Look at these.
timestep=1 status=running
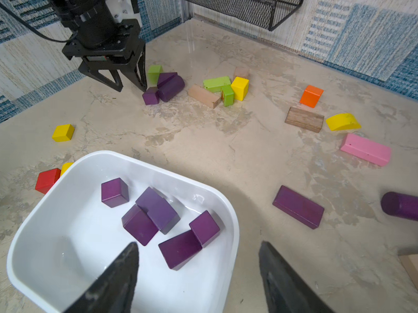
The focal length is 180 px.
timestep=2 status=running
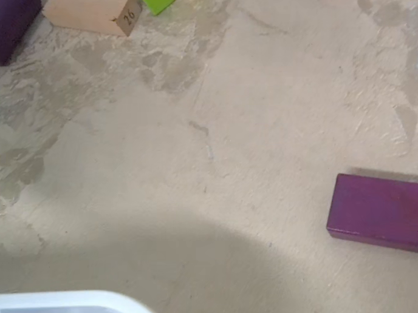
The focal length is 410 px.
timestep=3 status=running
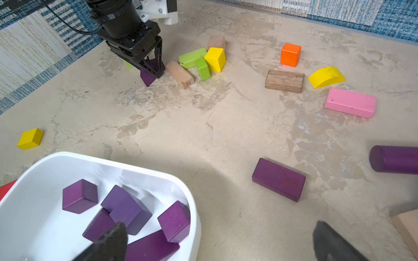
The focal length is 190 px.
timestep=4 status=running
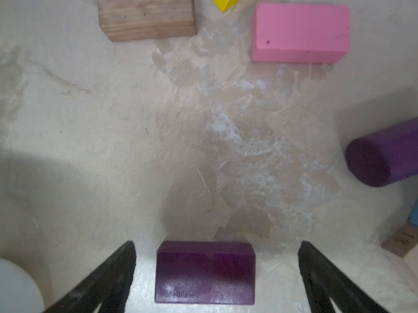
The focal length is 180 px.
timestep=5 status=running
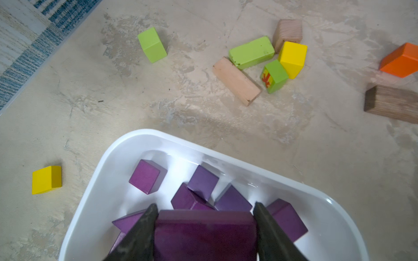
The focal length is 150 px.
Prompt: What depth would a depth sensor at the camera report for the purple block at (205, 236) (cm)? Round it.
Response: ~8 cm

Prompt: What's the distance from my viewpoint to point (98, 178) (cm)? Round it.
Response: ~15 cm

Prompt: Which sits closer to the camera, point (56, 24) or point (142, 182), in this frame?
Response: point (142, 182)

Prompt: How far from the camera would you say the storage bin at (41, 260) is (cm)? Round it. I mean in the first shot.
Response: ~21 cm

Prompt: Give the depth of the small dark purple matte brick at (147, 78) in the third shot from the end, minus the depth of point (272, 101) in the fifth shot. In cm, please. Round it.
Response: 17 cm

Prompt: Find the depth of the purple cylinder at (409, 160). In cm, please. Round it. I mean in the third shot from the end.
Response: ~19 cm

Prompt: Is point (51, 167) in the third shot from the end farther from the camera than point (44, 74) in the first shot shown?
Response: no

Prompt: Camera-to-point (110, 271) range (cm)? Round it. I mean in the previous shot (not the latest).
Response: ~8 cm

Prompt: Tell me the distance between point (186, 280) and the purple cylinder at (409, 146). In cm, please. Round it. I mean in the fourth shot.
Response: ~14 cm

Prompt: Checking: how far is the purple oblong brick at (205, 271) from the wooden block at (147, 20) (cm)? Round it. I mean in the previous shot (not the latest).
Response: ~15 cm

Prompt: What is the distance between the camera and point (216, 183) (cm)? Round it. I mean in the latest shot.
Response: ~18 cm

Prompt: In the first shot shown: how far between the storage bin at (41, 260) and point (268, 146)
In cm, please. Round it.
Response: ~36 cm

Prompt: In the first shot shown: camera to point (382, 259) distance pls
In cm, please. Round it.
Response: ~23 cm

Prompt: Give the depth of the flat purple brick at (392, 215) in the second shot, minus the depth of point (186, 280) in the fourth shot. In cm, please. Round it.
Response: 7 cm

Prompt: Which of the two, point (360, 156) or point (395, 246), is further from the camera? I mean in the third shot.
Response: point (360, 156)

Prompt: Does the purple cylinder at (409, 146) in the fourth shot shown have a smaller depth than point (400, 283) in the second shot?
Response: yes

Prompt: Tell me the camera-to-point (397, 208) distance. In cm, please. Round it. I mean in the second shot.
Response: ~18 cm

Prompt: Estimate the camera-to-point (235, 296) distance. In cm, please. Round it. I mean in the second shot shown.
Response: ~21 cm

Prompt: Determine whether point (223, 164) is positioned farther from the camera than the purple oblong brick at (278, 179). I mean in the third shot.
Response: yes

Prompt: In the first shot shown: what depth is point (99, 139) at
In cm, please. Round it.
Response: ~35 cm

